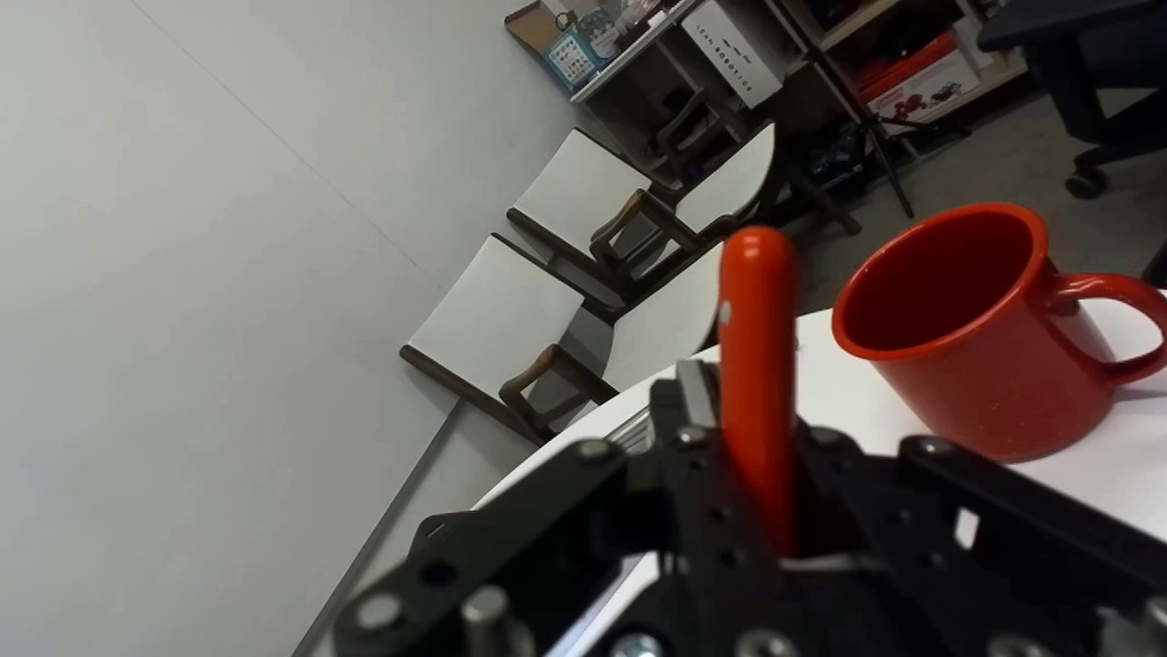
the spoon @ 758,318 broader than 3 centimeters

no

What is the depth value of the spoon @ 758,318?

11.6 centimeters or so.

